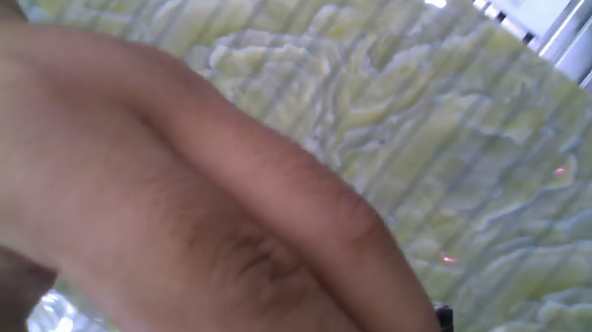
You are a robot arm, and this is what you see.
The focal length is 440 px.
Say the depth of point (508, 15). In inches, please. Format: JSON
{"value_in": 20.2}
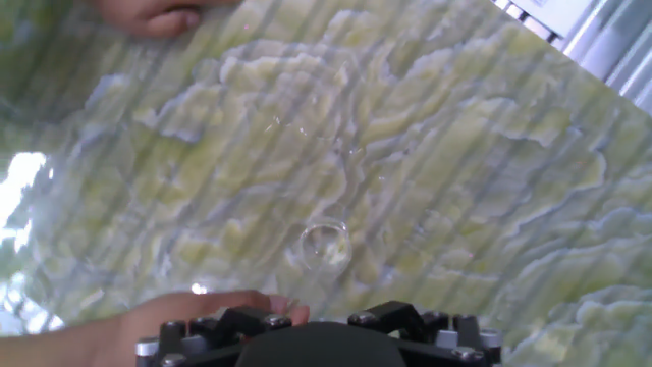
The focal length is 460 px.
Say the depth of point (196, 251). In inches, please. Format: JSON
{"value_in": 22.0}
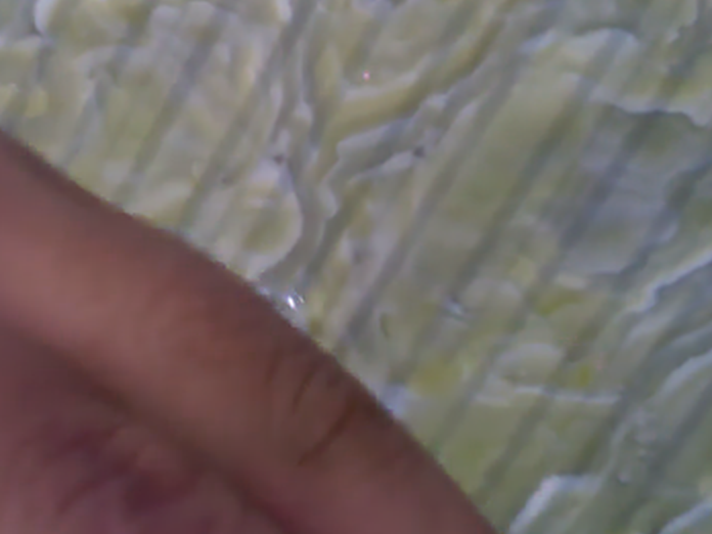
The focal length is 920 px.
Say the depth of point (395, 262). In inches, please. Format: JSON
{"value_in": 21.4}
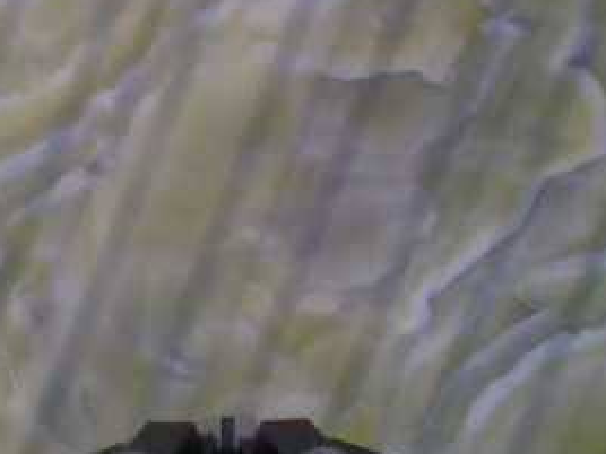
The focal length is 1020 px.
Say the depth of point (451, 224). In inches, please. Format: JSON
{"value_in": 17.7}
